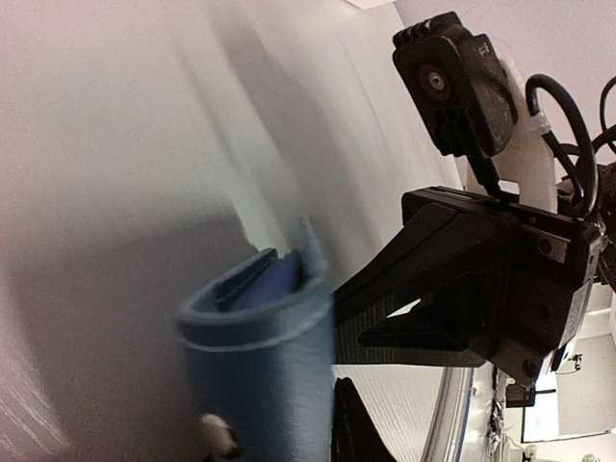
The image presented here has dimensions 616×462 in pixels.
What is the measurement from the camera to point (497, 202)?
12.0cm

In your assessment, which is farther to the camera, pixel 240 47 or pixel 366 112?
pixel 366 112

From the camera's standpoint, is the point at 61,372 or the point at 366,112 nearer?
the point at 61,372

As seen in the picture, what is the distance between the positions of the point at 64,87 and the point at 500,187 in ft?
0.523

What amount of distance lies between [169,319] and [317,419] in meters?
0.047

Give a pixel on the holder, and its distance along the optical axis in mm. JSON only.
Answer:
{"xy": [261, 366], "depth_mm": 70}

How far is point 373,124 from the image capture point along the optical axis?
23.1cm

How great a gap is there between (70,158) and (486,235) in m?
0.124

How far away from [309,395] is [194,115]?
89 mm

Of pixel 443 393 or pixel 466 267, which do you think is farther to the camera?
pixel 443 393

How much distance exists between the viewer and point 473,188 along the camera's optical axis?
142 millimetres

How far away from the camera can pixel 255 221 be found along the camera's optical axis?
0.113 m

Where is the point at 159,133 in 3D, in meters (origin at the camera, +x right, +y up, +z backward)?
(-0.040, 0.027, -0.087)

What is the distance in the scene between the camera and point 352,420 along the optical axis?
69 millimetres

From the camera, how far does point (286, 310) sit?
7.4 centimetres

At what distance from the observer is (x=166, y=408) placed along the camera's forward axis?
2.83 inches

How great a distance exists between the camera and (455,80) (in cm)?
9.5

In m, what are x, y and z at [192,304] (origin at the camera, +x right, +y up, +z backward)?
(-0.028, -0.021, -0.083)
